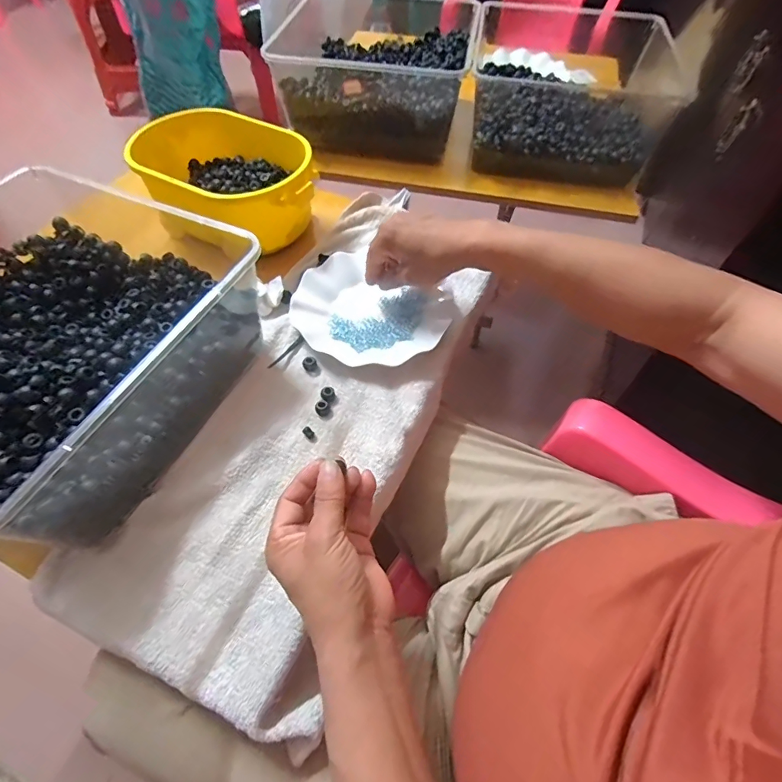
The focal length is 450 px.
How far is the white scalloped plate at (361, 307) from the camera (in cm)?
53.5
